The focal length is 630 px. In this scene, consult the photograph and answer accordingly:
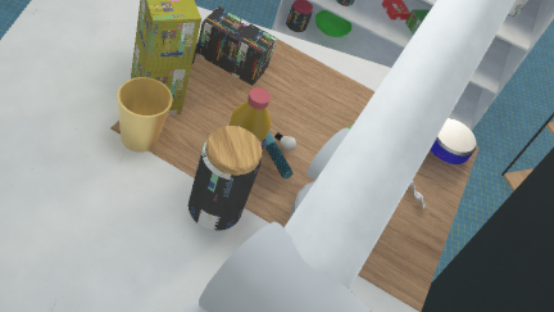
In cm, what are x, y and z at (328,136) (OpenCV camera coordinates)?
(9.0, -3.4, 110.6)

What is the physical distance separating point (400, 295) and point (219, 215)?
0.291m

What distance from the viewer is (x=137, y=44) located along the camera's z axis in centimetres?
97.0

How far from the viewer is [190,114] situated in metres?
1.056

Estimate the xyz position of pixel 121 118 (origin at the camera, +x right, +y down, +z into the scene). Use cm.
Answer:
(-23.0, -5.5, 93.4)

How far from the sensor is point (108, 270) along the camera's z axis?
33.66 inches

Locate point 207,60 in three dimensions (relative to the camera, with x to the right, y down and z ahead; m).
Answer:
(-0.128, -0.173, 1.146)

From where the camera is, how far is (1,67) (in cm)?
101.8

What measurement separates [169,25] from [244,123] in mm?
175

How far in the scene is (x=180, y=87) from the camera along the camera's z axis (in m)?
0.999

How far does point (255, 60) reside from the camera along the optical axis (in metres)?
1.092

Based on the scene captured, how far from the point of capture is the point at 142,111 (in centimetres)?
99.3

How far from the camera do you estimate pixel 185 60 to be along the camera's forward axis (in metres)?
0.953

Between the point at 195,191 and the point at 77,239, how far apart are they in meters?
0.170

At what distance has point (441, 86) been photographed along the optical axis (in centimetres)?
56.3
